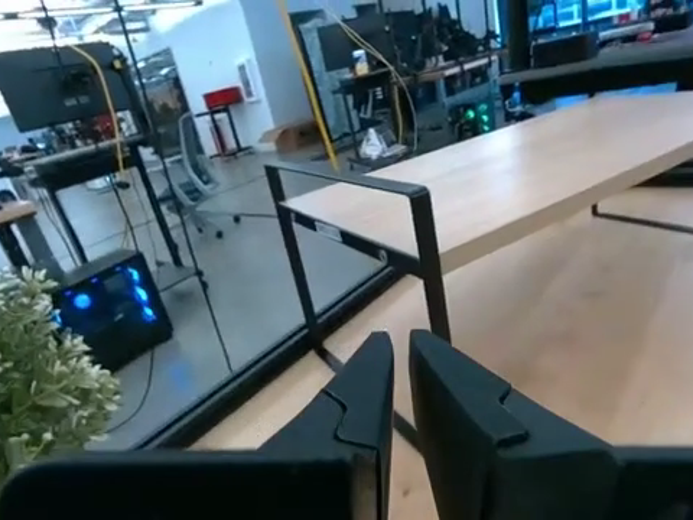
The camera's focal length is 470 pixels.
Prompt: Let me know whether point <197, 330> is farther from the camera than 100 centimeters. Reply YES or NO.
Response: YES

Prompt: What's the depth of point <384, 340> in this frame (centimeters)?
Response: 9.9 centimeters

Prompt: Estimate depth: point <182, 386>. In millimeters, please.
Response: 1954 millimeters

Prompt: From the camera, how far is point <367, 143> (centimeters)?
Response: 421.7 centimeters

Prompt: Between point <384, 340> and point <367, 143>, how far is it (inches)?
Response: 167.6 inches

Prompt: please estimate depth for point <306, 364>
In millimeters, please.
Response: 423 millimeters

